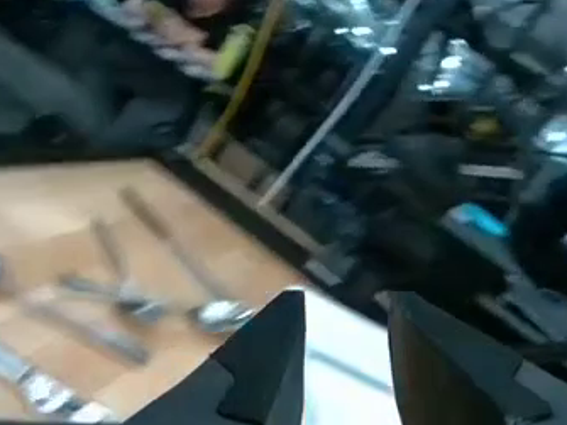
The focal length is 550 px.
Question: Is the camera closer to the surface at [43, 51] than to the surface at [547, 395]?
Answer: No

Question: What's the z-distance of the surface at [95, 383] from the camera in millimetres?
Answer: 362 millimetres

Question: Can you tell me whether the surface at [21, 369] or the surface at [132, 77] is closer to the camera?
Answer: The surface at [21, 369]

